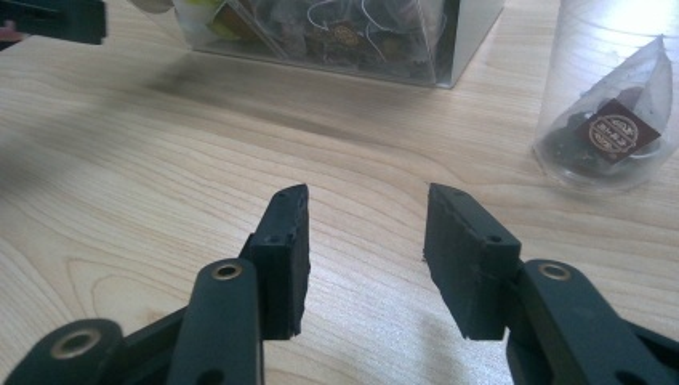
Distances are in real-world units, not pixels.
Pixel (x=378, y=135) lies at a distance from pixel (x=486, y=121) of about 61 mm.
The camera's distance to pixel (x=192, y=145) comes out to 234 mm.
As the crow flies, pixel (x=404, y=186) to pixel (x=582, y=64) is 87 mm.
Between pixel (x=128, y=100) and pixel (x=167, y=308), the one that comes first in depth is pixel (x=167, y=308).
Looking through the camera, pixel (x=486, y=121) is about 197 mm away.
